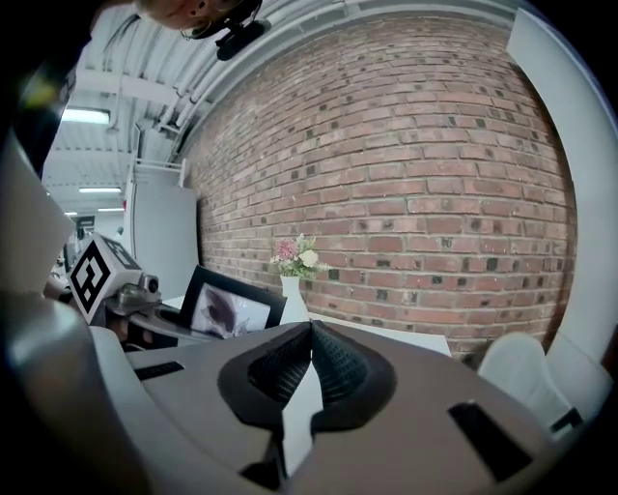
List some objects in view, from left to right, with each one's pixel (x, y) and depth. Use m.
- flower bouquet: [293, 257], 0.381 m
- white flower vase: [295, 309], 0.428 m

